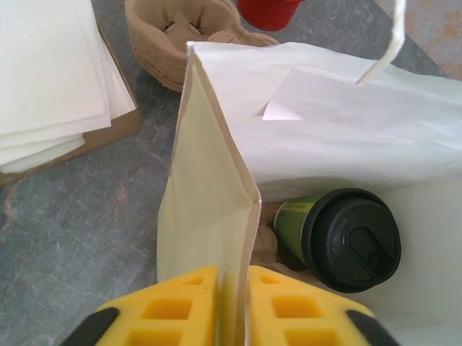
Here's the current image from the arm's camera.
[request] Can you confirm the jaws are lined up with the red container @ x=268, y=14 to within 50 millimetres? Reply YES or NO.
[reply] NO
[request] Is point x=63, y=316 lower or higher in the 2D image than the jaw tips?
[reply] lower
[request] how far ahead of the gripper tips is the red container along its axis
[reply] 402 millimetres
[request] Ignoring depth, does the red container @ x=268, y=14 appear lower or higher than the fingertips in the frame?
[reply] higher
